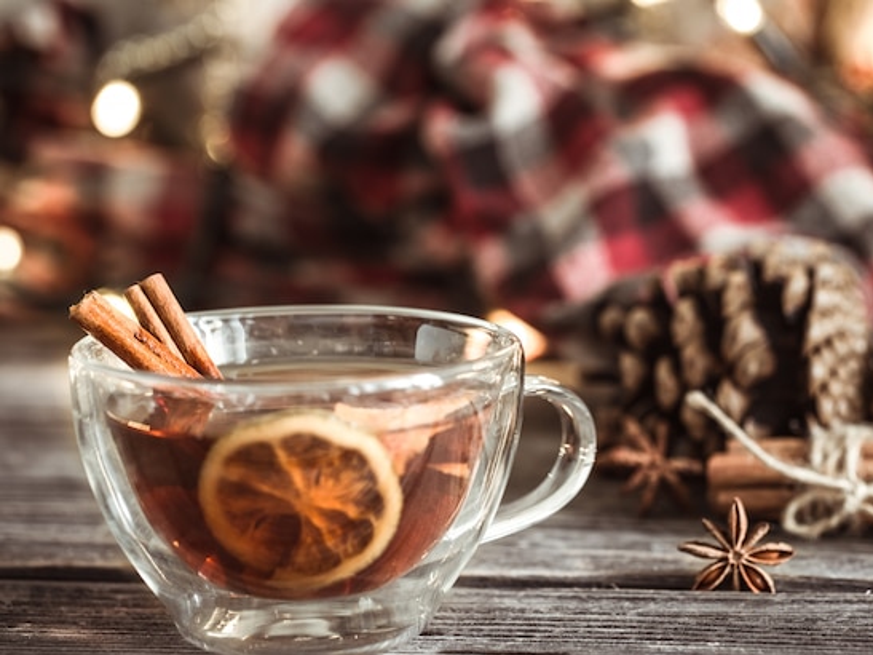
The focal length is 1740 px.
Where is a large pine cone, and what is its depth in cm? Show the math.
Pixel: (741, 344)
Edge pixels: (620, 363), (869, 321)
Size in the image = sqrt((869 - 620)**2 + (363 - 321)**2) = 253 px
Real size ~ 7.8 cm
Distance from the camera = focal length * real size / size in the image = 1740 * 7.8 / 253 = 53.6 cm
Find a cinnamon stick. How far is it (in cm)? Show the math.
Pixel: (126, 337)
Edge pixels: (75, 304), (195, 377)
Size in the image = sqrt((195 - 75)**2 + (377 - 304)**2) = 140 px
Real size ~ 3.4 cm
Distance from the camera = focal length * real size / size in the image = 1740 * 3.4 / 140 = 42.3 cm
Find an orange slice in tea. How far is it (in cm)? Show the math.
Pixel: (300, 497)
Edge pixels: (200, 478), (398, 516)
Size in the image = sqrt((398 - 200)**2 + (516 - 478)**2) = 202 px
Real size ~ 4.5 cm
Distance from the camera = focal length * real size / size in the image = 1740 * 4.5 / 202 = 38.8 cm
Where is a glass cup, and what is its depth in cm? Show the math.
Pixel: (319, 468)
Edge pixels: (99, 497), (592, 435)
Size in the image = sqrt((592 - 99)**2 + (497 - 435)**2) = 497 px
Real size ~ 11.5 cm
Distance from the camera = focal length * real size / size in the image = 1740 * 11.5 / 497 = 40.3 cm
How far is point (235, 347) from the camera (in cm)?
46.5
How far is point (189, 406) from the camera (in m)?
0.385
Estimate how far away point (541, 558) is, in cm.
48.3
